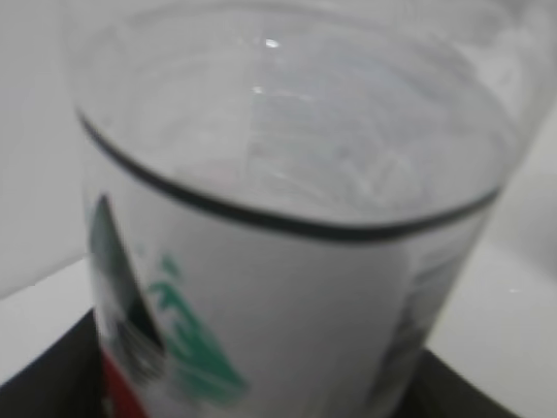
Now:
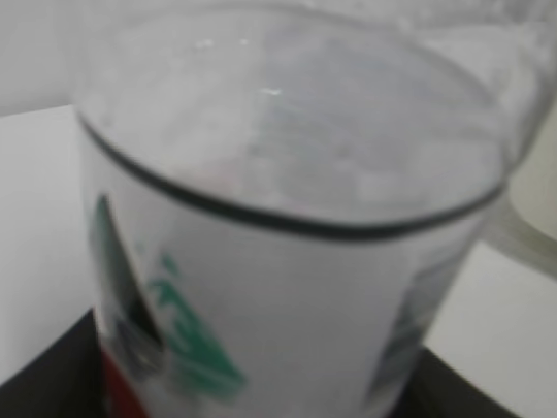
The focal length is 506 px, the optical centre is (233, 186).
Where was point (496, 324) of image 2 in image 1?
out of view
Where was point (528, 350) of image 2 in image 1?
out of view
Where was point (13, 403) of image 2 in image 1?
on the gripper
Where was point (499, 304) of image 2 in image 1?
out of view
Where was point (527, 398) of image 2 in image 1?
out of view
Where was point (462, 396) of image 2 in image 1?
on the gripper
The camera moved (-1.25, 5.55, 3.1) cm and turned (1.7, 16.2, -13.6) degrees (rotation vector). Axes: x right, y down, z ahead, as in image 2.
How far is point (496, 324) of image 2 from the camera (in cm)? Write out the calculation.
Same point in image 1: out of view, so can't triangulate
Depth ≈ 19.9 cm
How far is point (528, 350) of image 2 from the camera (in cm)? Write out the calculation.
Same point in image 1: out of view, so can't triangulate
Depth ≈ 18.9 cm
